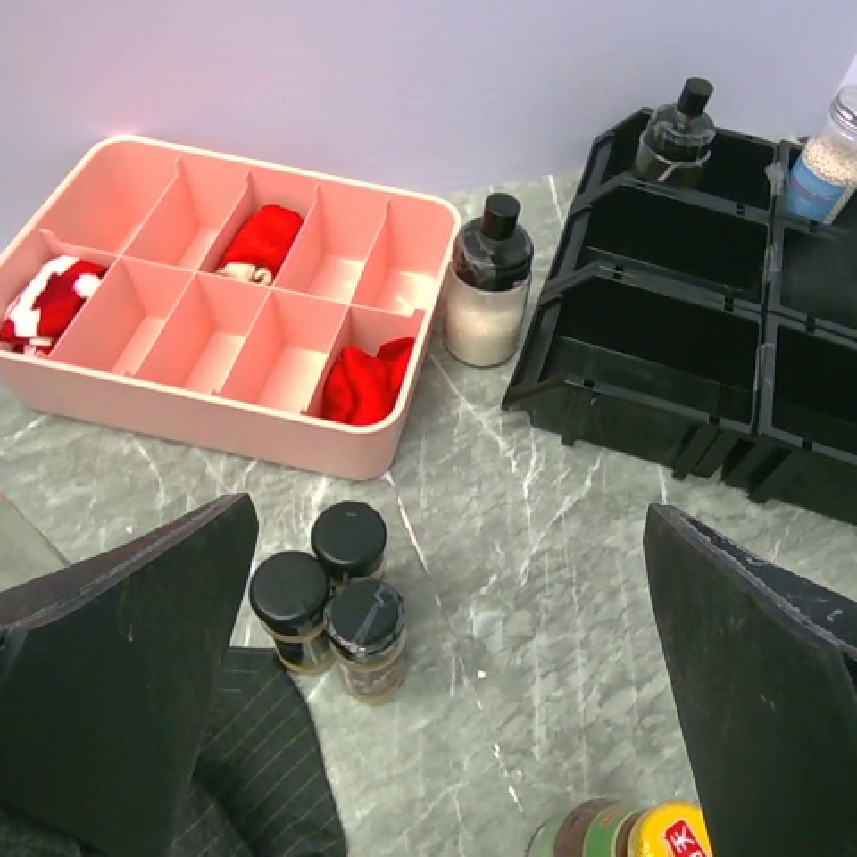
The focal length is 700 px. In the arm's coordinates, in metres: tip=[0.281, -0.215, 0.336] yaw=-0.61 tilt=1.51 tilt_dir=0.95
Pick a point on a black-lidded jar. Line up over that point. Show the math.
Black-lidded jar: pixel (290, 588)
Where the gripper would land: (400, 780)
Offset right in the image ~ -0.065 m
Offset up in the image ~ 0.070 m
Image right, in the arm's axes = (cos(yaw), sin(yaw)) = (cos(-0.61), sin(-0.61)) = (0.820, -0.573)
Image up, in the arm's axes = (-sin(yaw), cos(yaw)) = (0.573, 0.820)
Move = offset right * image right + offset up * image up = -0.065 * (0.820, -0.573) + 0.070 * (0.573, 0.820) = (-0.013, 0.095) m
Goal = tip + move = (0.281, -0.215) + (-0.013, 0.095) = (0.268, -0.120) m
Length of the move = sqrt((-0.013)**2 + 0.095**2) = 0.096 m
Lined up already (within 0.02 m)? 0.096 >= 0.02, so no
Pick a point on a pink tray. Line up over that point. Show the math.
Pink tray: pixel (179, 352)
Where the gripper would land: (400, 780)
Offset right in the image ~ -0.187 m
Offset up in the image ~ 0.277 m
Image right, in the arm's axes = (cos(yaw), sin(yaw)) = (cos(-0.61), sin(-0.61)) = (0.820, -0.573)
Image up, in the arm's axes = (-sin(yaw), cos(yaw)) = (0.573, 0.820)
Move = offset right * image right + offset up * image up = -0.187 * (0.820, -0.573) + 0.277 * (0.573, 0.820) = (0.005, 0.334) m
Goal = tip + move = (0.281, -0.215) + (0.005, 0.334) = (0.286, 0.119) m
Length of the move = sqrt(0.005**2 + 0.334**2) = 0.334 m
Lined up already (within 0.02 m)? 0.334 >= 0.02, so no
